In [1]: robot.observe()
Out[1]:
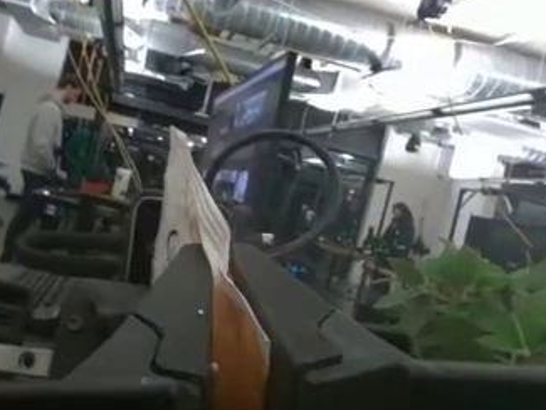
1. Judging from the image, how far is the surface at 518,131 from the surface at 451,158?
62 cm.
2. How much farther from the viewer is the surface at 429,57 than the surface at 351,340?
458 cm.
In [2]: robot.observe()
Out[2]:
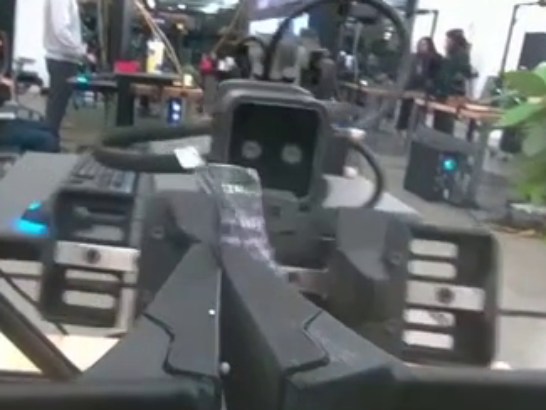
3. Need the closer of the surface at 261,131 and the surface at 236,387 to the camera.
The surface at 236,387.
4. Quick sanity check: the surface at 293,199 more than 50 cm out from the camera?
No.
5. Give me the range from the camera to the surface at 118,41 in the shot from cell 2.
429 cm.
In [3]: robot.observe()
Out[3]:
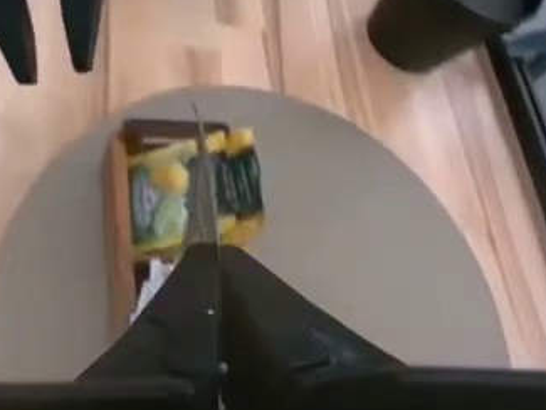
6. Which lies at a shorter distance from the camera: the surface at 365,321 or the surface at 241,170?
The surface at 241,170.
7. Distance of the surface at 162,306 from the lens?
8 cm.
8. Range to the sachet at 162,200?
33 cm.
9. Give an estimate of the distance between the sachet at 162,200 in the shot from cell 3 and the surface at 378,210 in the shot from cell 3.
20 cm.
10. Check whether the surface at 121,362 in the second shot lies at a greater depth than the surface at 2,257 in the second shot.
No.
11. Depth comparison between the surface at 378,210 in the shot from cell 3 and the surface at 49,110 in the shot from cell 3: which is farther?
The surface at 378,210 in the shot from cell 3.
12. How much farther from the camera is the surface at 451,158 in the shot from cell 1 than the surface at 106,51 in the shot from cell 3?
509 cm.
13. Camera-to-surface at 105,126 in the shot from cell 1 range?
426 cm.
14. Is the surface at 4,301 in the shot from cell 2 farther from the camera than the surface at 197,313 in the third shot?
Yes.
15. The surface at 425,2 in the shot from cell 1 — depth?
403 cm.
